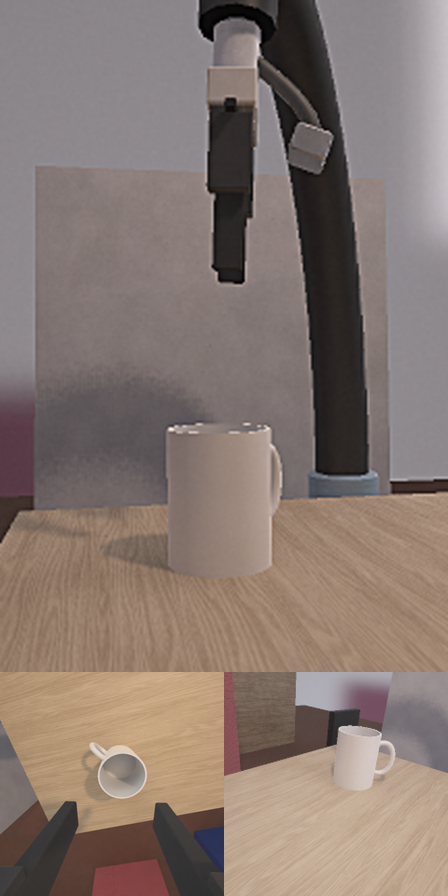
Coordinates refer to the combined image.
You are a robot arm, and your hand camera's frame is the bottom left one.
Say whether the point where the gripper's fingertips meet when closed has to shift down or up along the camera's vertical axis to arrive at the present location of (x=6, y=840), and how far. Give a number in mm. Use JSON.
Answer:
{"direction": "down", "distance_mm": 565}

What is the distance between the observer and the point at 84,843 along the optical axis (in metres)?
1.415

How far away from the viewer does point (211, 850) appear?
1.113m

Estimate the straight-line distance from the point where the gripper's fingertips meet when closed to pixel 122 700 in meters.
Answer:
0.266

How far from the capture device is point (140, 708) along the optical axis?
29.0 centimetres

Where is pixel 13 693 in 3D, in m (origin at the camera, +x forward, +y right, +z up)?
(0.283, -0.206, 0.189)

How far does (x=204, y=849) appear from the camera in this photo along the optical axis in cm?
120.9

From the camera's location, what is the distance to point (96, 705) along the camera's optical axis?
28.9 centimetres

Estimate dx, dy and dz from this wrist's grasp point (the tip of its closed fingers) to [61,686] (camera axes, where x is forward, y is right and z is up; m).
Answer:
(0.166, -0.107, 0.225)

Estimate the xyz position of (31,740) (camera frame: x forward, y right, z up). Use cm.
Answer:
(31.7, -18.8, 10.1)

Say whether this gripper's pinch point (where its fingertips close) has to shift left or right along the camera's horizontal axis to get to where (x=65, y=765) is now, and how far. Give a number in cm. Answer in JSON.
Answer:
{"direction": "left", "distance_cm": 11.8}

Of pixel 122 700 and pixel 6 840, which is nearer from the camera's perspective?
pixel 122 700

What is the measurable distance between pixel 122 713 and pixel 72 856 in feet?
5.214

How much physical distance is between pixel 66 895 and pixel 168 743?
2201 mm

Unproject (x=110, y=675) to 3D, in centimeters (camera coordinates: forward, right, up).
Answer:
(27.0, -0.2, 21.7)

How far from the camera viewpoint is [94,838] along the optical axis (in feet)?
4.556

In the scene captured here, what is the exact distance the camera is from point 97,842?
4.617 feet

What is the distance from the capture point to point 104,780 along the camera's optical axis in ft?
0.900

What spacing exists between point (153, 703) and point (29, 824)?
149.1 centimetres

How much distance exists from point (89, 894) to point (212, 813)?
1722mm

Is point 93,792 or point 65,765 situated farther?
point 93,792

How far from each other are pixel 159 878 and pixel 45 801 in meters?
1.400

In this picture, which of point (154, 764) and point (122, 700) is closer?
point (122, 700)

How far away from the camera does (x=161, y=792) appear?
14.23 inches

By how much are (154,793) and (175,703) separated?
0.210 meters
